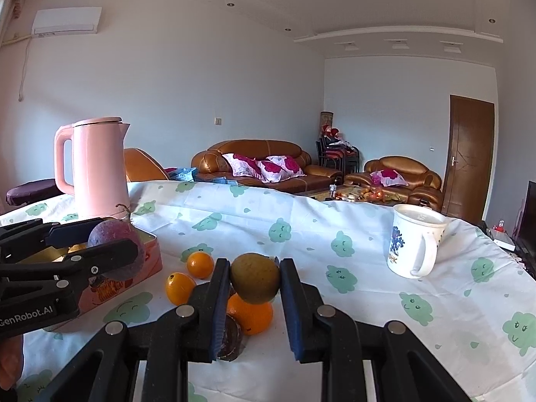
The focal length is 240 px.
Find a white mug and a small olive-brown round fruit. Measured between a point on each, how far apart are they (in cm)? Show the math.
White mug: pixel (418, 228), depth: about 27.0 cm
Small olive-brown round fruit: pixel (255, 275), depth: about 10.7 cm
Offset in the image plane: about 22.9 cm
Depth offset = 27.0 - 10.7 = 16.3 cm
Total distance = sqrt(offset in the image plane^2 + depth offset^2) = sqrt(22.9^2 + 16.3^2) = 28.1 cm
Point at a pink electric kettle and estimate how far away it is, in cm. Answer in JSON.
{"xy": [98, 190], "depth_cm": 43.4}
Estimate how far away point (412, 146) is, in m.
3.271
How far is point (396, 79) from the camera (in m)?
3.224
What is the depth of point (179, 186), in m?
0.555
